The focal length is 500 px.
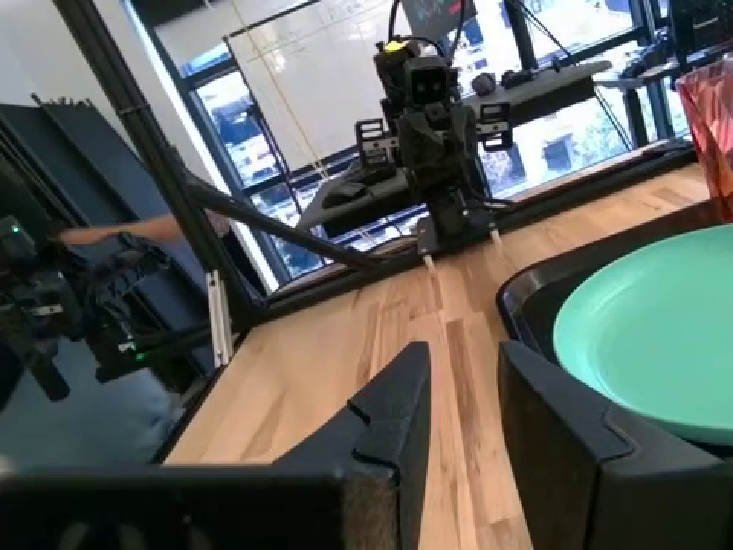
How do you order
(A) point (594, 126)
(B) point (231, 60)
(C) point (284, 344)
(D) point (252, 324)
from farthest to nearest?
(B) point (231, 60), (A) point (594, 126), (D) point (252, 324), (C) point (284, 344)

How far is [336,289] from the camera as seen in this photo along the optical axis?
802 mm

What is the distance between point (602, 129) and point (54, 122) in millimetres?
3117

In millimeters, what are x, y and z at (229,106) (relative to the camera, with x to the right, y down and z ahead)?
(-911, -1143, 3468)

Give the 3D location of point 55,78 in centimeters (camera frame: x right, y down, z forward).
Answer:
(-169.5, -108.0, 291.1)

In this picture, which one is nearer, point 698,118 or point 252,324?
point 698,118

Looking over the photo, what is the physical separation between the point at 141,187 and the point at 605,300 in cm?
312.9

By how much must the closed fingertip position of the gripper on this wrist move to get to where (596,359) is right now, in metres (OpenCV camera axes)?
(0.158, 0.048, 0.264)

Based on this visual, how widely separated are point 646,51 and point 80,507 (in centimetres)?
315.4

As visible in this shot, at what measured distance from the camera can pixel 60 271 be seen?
0.807m

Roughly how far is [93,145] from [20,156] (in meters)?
0.441

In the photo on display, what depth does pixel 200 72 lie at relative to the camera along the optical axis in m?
3.432

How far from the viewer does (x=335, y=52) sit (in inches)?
121.95

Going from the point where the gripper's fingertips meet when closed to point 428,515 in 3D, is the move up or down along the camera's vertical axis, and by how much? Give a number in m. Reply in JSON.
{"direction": "down", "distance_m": 0.139}

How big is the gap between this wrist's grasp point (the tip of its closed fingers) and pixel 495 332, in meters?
0.404

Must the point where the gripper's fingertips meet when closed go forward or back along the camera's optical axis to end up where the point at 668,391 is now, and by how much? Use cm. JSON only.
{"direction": "forward", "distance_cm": 20.6}

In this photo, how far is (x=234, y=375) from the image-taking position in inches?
26.87

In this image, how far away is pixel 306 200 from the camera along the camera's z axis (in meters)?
3.574

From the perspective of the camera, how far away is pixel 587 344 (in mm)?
383

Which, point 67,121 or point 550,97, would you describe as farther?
point 67,121

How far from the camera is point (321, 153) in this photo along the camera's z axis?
338.0 centimetres

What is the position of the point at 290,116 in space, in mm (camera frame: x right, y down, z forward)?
(-485, -1041, 3335)

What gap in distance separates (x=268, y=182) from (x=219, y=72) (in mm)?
769

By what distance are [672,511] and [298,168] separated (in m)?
3.548

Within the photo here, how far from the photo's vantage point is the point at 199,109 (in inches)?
139.31

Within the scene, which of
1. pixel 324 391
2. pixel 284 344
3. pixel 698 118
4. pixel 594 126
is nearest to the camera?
pixel 698 118
